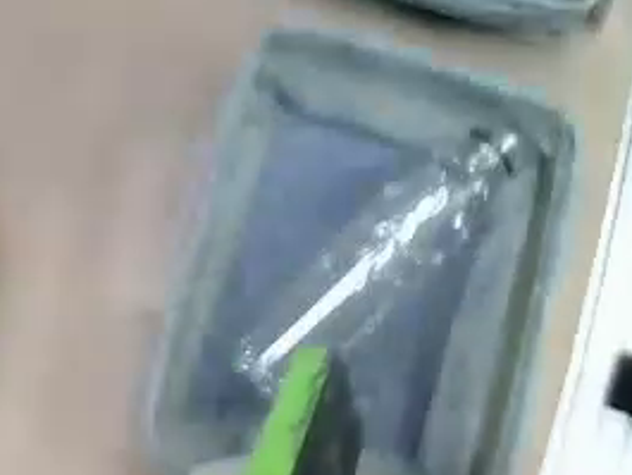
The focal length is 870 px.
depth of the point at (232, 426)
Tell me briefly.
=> Around 22.1 in.
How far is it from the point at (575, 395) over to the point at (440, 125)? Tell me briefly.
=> Roughly 12.1 in.
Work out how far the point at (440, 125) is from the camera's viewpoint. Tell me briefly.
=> About 22.8 in.
